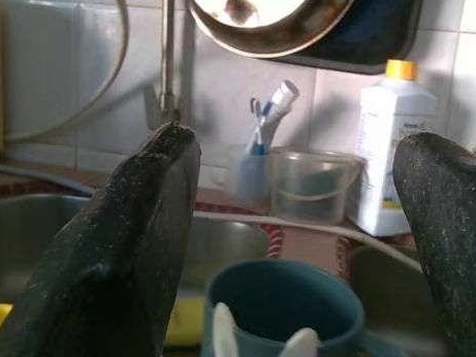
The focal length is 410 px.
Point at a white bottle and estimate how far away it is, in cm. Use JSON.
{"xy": [399, 109], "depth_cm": 51.2}
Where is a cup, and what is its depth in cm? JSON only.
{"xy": [309, 301], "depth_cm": 26.4}
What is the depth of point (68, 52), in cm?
66.9
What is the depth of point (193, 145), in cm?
9.5
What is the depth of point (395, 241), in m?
0.544
